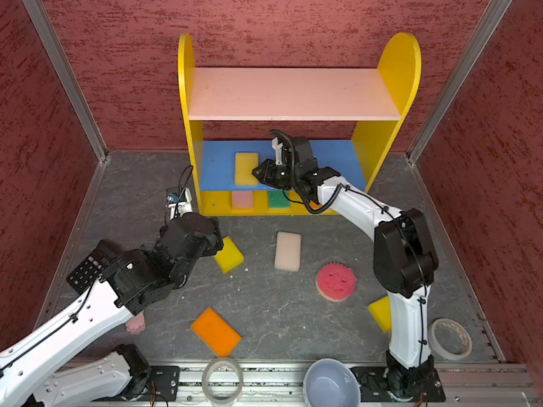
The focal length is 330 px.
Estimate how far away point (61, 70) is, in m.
0.986
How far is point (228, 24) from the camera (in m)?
0.889
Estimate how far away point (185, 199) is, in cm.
62.1
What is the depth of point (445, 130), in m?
1.103
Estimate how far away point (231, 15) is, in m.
0.876
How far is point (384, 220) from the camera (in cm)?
56.5
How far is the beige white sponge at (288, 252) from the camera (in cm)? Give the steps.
Endpoints: (288, 232), (288, 271)
True size ≈ 11.8 cm
Size in the image = 271 - 232 = 39 px
Distance from the camera = focal length · true size / size in the image = 330 · 11.8 / 39 = 99.8 cm
